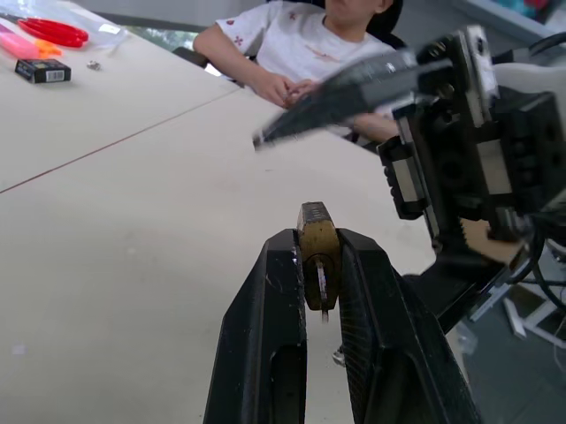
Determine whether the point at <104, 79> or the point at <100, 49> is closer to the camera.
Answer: The point at <104, 79>.
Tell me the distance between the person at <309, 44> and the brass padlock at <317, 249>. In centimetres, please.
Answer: 99.2 centimeters.
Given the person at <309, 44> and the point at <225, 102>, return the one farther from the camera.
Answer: The person at <309, 44>.
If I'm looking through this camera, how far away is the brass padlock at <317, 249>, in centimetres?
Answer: 9.2 centimeters.
